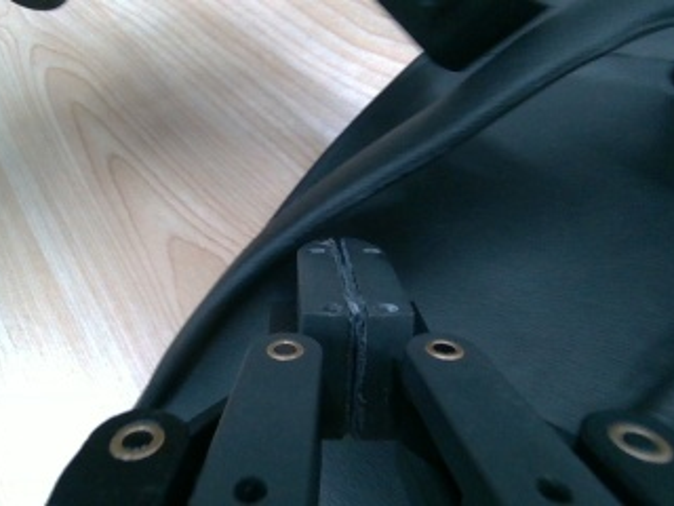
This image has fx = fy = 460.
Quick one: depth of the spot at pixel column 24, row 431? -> About 14.9 cm.
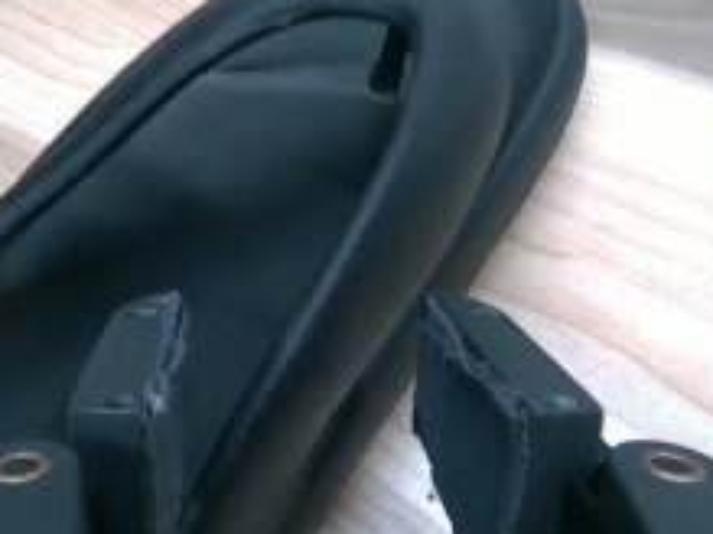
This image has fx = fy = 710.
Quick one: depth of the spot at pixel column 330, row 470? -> About 13.0 cm.
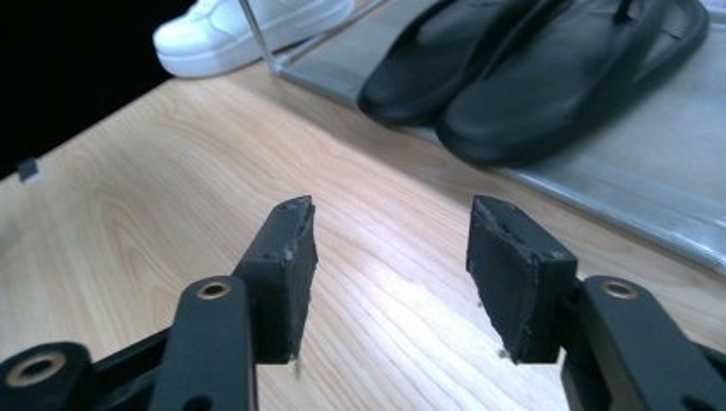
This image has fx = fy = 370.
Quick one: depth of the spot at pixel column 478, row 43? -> About 30.3 cm.
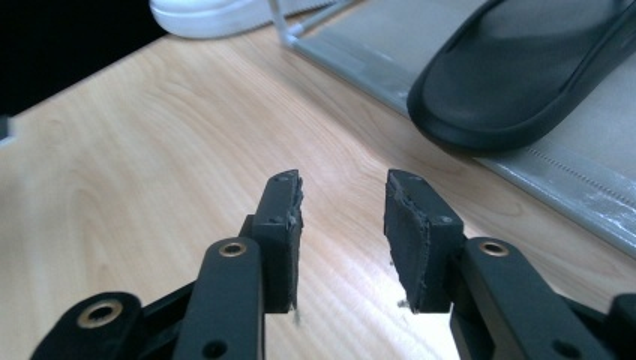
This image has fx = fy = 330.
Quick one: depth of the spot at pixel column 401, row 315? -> About 17.0 cm.
